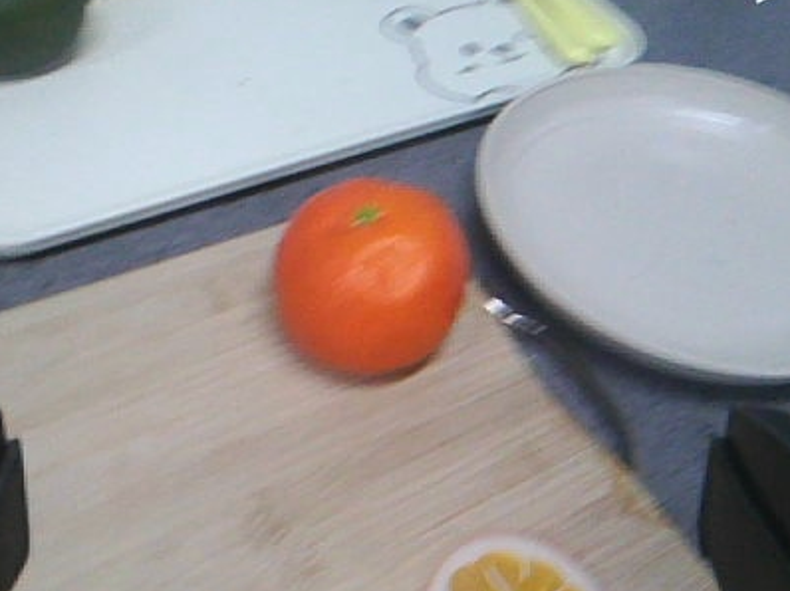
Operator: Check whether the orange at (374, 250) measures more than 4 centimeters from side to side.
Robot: yep
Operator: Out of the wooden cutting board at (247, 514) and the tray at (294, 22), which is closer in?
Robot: Looks like the wooden cutting board.
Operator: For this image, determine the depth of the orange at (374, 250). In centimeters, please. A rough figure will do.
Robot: Somewhere near 33 centimeters.
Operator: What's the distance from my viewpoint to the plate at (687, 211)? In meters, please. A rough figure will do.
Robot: Around 0.46 meters.
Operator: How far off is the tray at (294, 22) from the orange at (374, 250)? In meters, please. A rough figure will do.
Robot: Roughly 0.25 meters.
